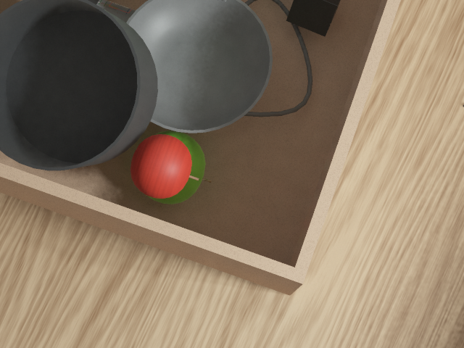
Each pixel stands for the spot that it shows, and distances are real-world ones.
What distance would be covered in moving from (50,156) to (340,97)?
0.334 m

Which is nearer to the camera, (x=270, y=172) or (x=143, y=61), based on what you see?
(x=143, y=61)

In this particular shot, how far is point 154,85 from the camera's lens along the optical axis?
44.44 inches

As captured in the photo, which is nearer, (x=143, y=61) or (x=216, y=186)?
(x=143, y=61)

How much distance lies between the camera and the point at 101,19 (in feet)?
3.780

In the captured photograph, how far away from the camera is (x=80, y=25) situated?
1155 millimetres

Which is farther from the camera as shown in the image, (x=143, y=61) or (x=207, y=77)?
(x=207, y=77)

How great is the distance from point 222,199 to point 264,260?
0.777 feet

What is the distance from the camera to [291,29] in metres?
1.271

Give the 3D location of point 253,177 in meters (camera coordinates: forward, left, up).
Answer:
(1.244, -0.024, -0.004)

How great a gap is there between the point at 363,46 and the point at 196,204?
26.2cm

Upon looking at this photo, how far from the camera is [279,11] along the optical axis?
127.4 cm

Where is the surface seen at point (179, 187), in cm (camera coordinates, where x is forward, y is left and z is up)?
(111.9, 5.3, -1.3)

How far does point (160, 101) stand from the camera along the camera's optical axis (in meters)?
1.193

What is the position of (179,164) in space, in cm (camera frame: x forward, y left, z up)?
(110.8, 5.2, 0.9)

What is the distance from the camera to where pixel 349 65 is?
1.264m

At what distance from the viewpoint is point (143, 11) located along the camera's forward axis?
1.195 meters

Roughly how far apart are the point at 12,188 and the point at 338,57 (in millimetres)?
399

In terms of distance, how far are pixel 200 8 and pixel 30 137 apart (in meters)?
0.232

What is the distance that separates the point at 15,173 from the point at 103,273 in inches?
9.45

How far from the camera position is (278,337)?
4.002 feet
